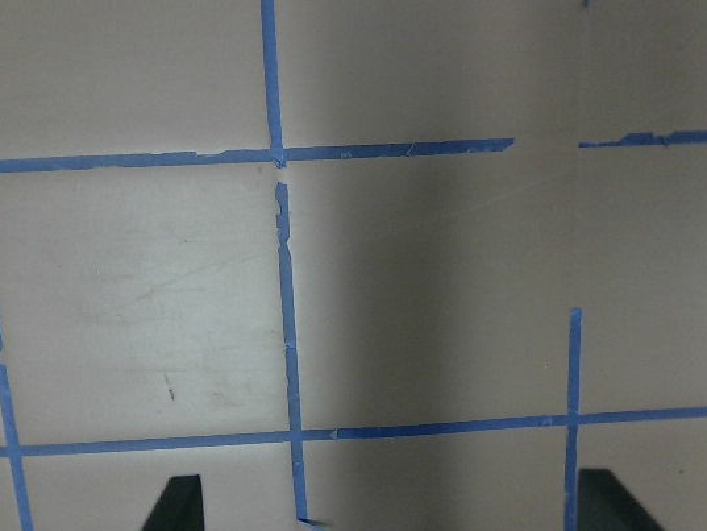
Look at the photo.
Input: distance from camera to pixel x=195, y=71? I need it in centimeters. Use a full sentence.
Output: In this image, the depth of pixel x=195, y=71 is roughly 46.3cm.
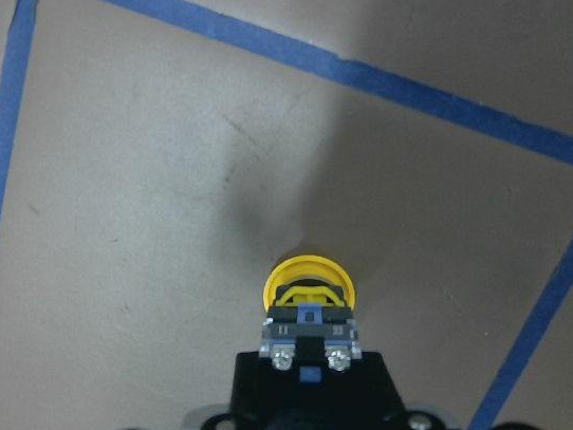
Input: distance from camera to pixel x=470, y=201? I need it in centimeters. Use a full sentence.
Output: In this image, the depth of pixel x=470, y=201 is roughly 20.6cm.
